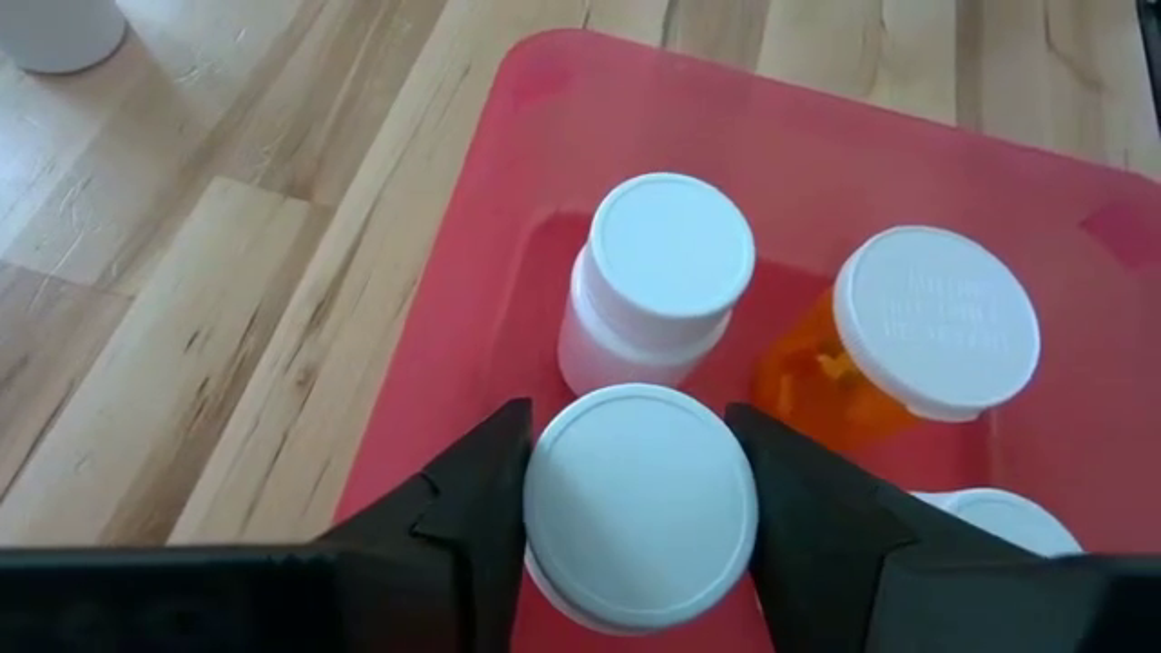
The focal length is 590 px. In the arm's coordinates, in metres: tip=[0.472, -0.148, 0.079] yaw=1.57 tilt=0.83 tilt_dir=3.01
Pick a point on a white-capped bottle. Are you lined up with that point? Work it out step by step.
White-capped bottle: pixel (639, 505)
Where the gripper would land if lowered straight down: (638, 434)
Error right in the image ≈ -0.004 m
Error up in the image ≈ -0.017 m
Image right, in the arm's axes = (cos(yaw), sin(yaw)) = (cos(1.57), sin(1.57)) = (0.001, 1.000)
Image up, in the arm's axes = (-sin(yaw), cos(yaw)) = (-1.000, 0.001)
Move = error right · image right + error up · image up = -0.004 · (0.001, 1.000) + (-0.017) · (-1.000, 0.001) = (0.017, -0.004) m
New position = tip + move = (0.472, -0.148) + (0.017, -0.004) = (0.489, -0.152) m
Length of the move = √(0.017² + (-0.004)²) = 0.017 m
Lined up (within 0.02 m)? 0.017 < 0.02, so yes
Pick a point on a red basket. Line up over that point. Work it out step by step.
Red basket: pixel (1071, 236)
Where the gripper would land if lowered straight down: (638, 434)
Error right in the image ≈ 0.136 m
Error up in the image ≈ 0.069 m
Image right, in the arm's axes = (cos(yaw), sin(yaw)) = (cos(1.57), sin(1.57)) = (0.001, 1.000)
Image up, in the arm's axes = (-sin(yaw), cos(yaw)) = (-1.000, 0.001)
Move = error right · image right + error up · image up = 0.136 · (0.001, 1.000) + 0.069 · (-1.000, 0.001) = (-0.069, 0.136) m
New position = tip + move = (0.472, -0.148) + (-0.069, 0.136) = (0.403, -0.012) m
Length of the move = √((-0.069)² + 0.136²) = 0.153 m
Lined up to begin with (within 0.02 m)? 0.153 ≥ 0.02, so no
